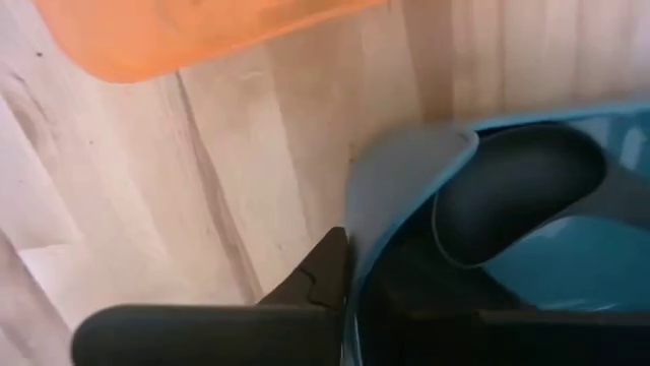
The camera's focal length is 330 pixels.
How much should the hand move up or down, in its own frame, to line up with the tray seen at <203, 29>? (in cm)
Up 7.1 centimetres.

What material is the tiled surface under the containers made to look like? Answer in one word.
Wood

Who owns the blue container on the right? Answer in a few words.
Can't tell from the photo

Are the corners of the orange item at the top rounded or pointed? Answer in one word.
Rounded

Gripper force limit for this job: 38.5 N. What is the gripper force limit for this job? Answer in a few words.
38.5 N

